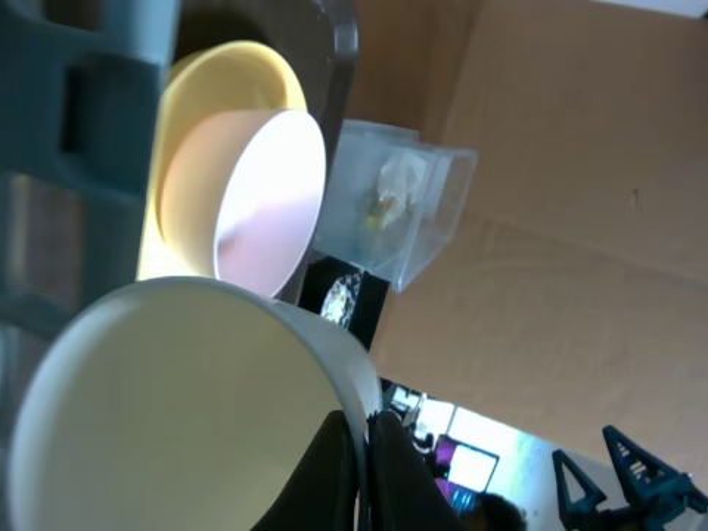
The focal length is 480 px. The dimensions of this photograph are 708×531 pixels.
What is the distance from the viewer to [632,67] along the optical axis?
2.725 feet

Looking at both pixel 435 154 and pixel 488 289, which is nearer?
pixel 435 154

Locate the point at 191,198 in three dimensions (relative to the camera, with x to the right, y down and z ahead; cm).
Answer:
(-8.5, -3.5, 24.9)

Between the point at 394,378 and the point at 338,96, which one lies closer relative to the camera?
the point at 338,96

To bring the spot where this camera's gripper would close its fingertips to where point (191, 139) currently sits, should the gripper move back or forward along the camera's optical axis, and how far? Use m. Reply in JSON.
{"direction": "forward", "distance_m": 0.160}

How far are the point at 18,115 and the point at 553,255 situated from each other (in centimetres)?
95.0

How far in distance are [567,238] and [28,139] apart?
94.6cm

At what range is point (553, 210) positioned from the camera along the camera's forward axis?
91.9 centimetres

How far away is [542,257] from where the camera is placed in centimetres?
94.4

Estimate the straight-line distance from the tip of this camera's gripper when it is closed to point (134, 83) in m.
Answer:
0.09

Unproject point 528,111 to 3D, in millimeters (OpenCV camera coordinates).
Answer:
(329, -290, 897)

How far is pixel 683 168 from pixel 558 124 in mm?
228

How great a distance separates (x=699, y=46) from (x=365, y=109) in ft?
2.20

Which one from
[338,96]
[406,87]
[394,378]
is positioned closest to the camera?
[338,96]

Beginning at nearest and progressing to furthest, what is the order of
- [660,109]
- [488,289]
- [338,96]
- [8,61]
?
[8,61], [338,96], [660,109], [488,289]

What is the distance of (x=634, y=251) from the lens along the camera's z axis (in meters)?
0.89

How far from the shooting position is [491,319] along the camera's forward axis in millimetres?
1003

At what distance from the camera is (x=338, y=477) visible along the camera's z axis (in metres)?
0.07

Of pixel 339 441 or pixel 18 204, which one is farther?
pixel 18 204

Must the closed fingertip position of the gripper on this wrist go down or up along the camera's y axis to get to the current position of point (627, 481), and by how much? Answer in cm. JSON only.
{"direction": "down", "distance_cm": 19.2}

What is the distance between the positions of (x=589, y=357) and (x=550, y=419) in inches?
6.29

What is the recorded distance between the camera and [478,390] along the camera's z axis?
3.420 ft

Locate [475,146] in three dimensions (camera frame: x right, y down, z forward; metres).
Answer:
(0.239, -0.234, 0.940)

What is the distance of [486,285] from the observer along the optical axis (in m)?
0.99

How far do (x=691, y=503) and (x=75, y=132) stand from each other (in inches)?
26.36

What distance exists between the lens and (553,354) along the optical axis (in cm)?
97.5

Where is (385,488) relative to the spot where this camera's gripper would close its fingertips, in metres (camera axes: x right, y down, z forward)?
(0.005, -0.004, -0.031)
